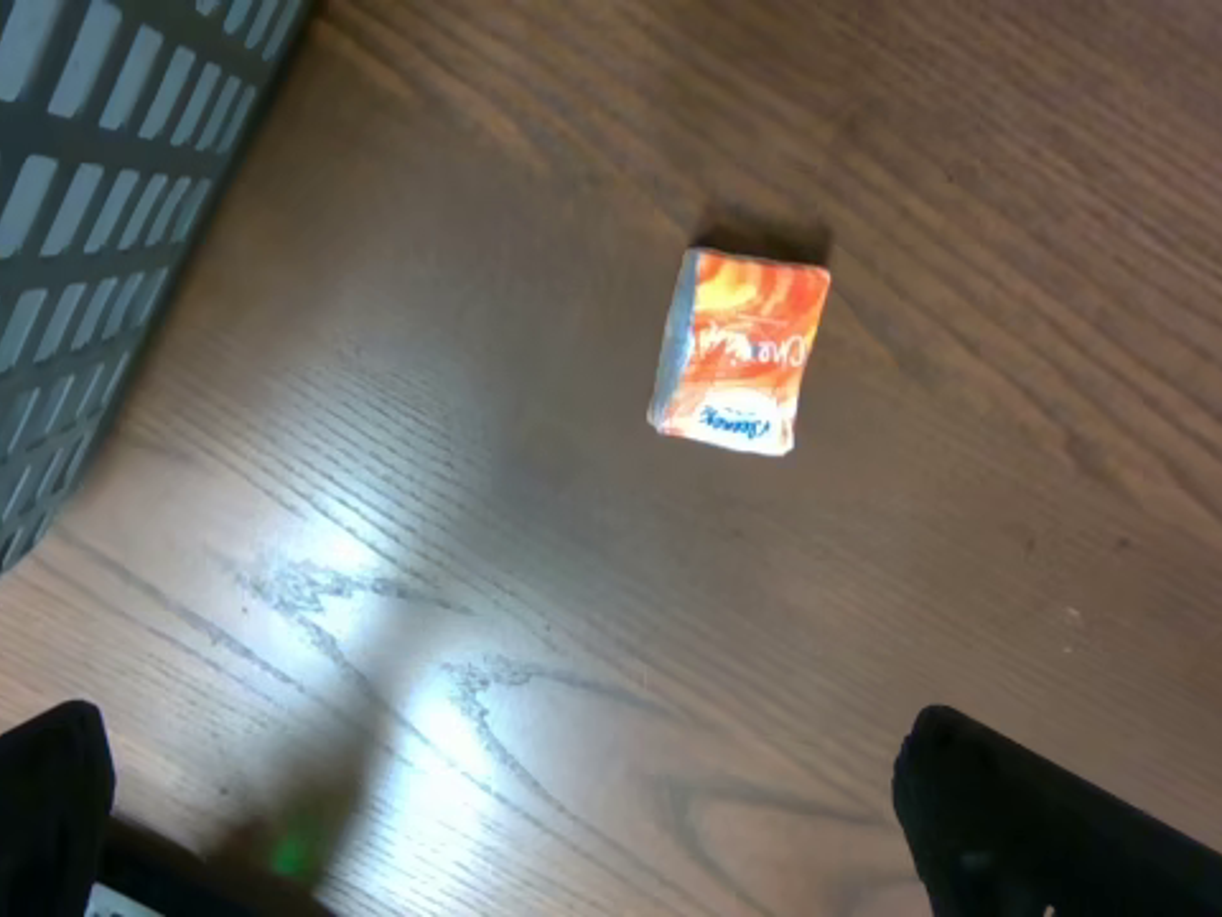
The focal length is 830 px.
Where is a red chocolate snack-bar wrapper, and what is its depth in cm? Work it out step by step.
Pixel: (749, 301)
Opposite edges: (717, 445), (758, 259)
Span in pixels = sqrt((758 - 717)**2 + (445 - 259)**2) = 190 px
Physical span ~ 7.4 cm
Distance = focal length * physical span / span in pixels = 830 * 7.4 / 190 = 32.3 cm
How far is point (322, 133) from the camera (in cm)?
33.8
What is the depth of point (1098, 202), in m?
0.324
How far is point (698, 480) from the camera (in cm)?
36.0
